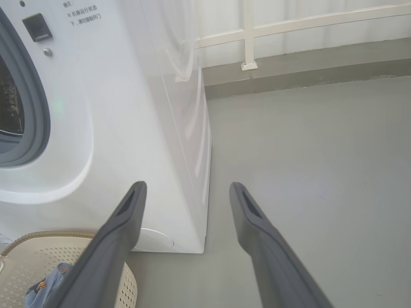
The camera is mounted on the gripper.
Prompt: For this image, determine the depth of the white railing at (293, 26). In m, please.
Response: It's roughly 1.036 meters from the lens.

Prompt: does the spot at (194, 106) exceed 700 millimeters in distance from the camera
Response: no

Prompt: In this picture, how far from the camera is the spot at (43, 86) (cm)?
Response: About 24.0 centimeters.

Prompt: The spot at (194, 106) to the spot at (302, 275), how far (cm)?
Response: Around 44.0 centimeters, point to point.

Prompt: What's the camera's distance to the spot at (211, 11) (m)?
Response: I'd say 1.036 meters.

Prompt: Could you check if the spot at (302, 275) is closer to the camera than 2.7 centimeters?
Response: no

